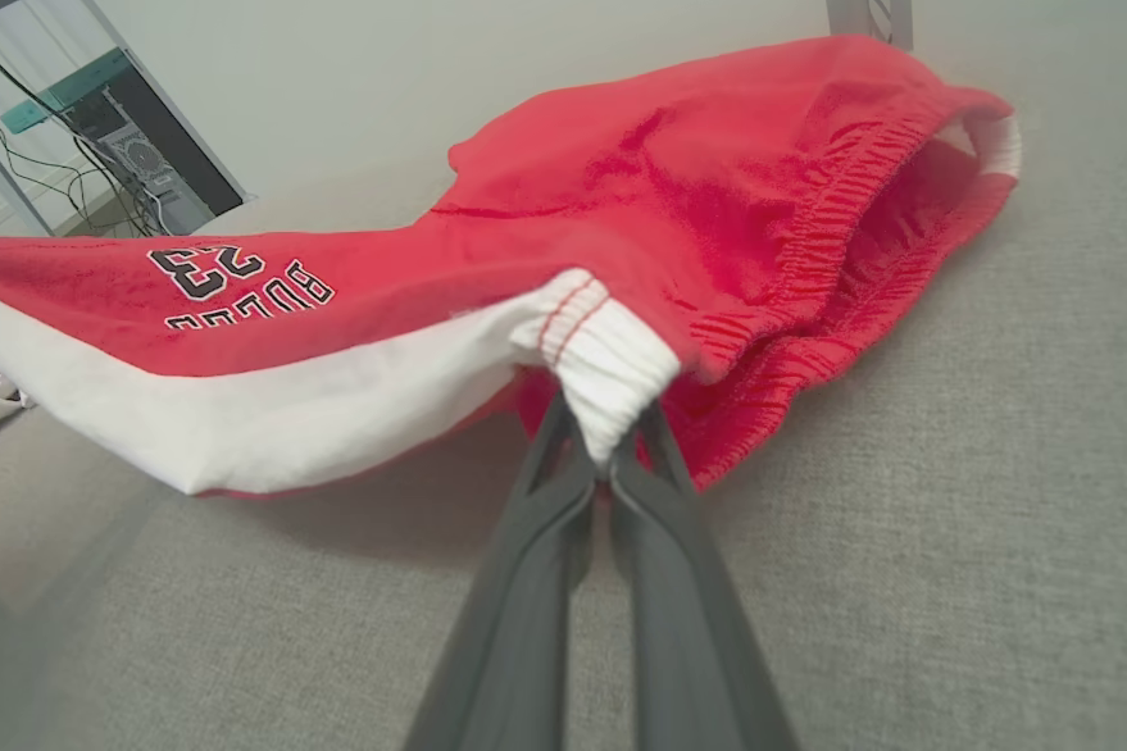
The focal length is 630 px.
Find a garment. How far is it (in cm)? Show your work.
Location: (701, 217)
Edges: (53, 412), (996, 209)
Span in the image = sqrt((996 - 53)**2 + (412 - 209)**2) = 965 px
Physical span ~ 29.1 cm
Depth = focal length * physical span / span in the image = 630 * 29.1 / 965 = 19.0 cm
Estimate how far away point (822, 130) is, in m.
0.186
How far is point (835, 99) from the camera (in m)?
0.186
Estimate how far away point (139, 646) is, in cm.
21.4
